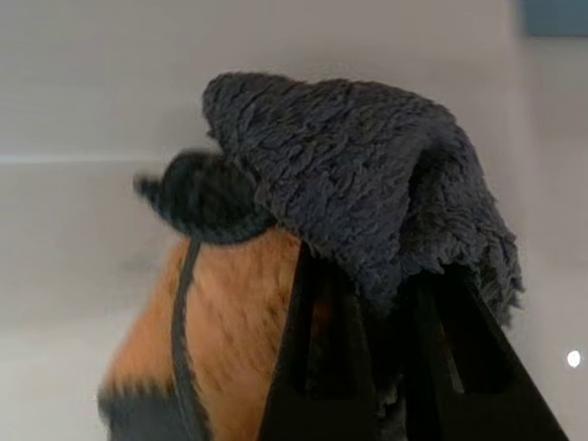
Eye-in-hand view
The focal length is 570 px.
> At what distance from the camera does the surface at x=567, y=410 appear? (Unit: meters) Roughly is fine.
0.19 meters.
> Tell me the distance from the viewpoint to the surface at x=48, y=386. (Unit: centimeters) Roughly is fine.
22 centimeters.
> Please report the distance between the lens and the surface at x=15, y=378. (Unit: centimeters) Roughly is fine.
23 centimeters.
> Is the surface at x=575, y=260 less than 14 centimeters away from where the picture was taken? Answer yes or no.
No.
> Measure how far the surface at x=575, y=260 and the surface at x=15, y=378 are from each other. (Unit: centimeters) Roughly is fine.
22 centimeters.
